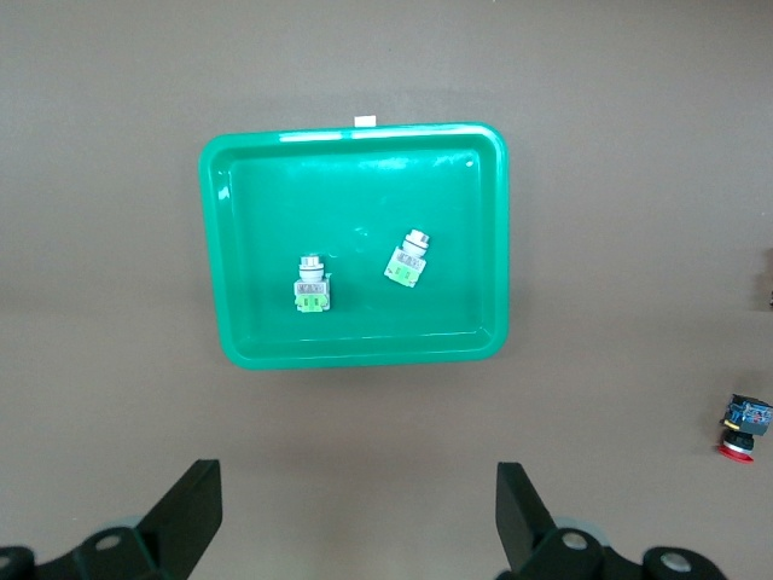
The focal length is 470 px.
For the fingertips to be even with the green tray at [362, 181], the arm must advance 0.380 meters.
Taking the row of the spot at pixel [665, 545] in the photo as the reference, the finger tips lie above it.
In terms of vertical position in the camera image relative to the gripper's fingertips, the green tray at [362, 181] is further up.
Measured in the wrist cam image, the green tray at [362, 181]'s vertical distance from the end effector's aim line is 0.158 meters up.
